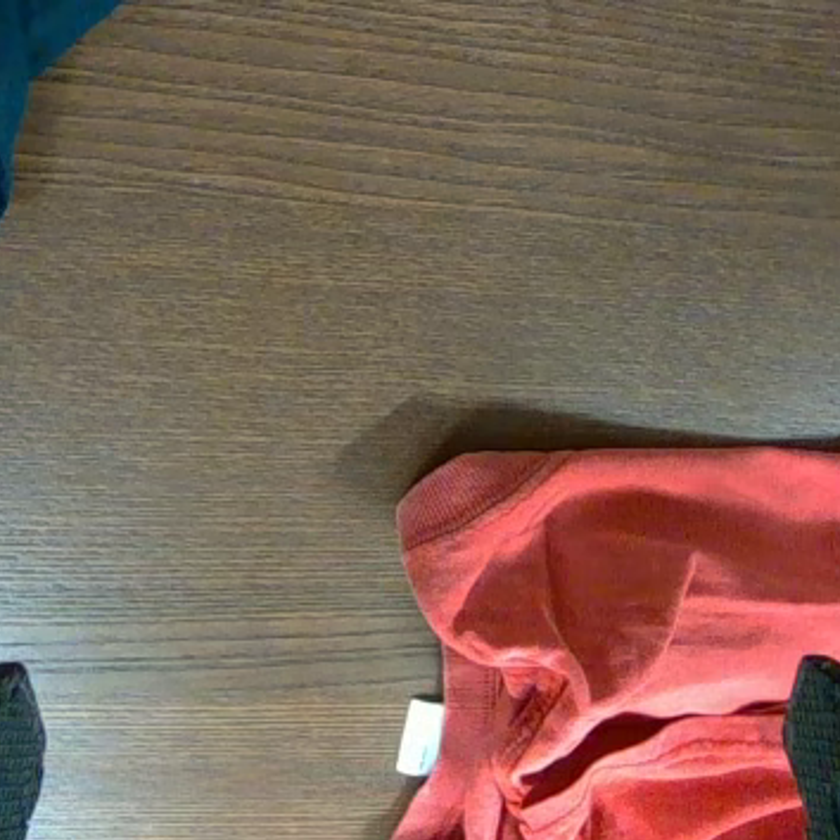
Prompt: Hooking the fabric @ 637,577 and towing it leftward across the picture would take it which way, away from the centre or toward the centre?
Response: toward the centre

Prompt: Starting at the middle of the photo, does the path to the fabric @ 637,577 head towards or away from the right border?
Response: towards

